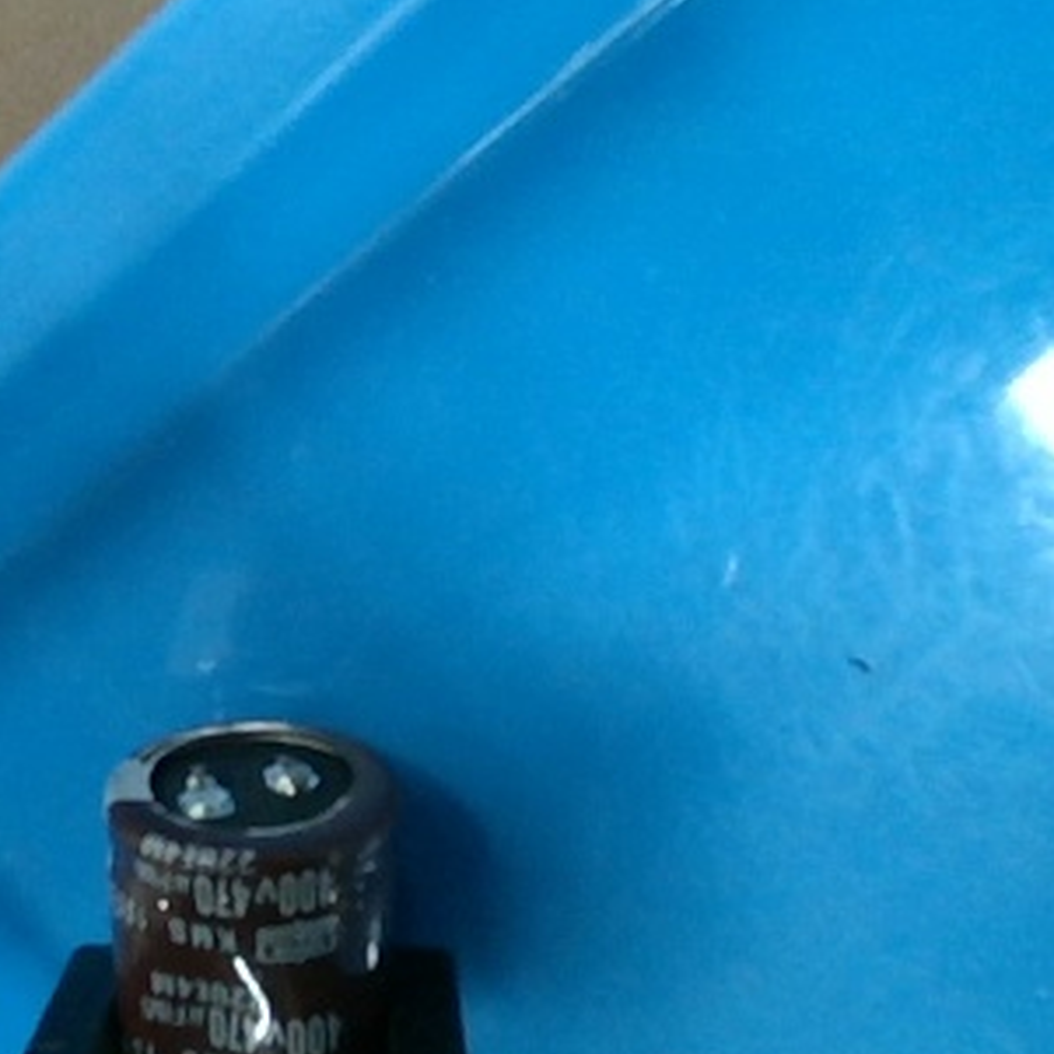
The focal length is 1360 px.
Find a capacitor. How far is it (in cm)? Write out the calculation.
Location: (250, 929)
Opposite edges: (120, 1032), (386, 1032)
Size in the image = 386 − 120 = 266 px
Actual size ≈ 2.7 cm
Distance = focal length × actual size / size in the image = 1360 × 2.7 / 266 = 13.8 cm
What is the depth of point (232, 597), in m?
0.150
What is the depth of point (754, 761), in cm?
14.4
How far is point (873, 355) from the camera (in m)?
0.131
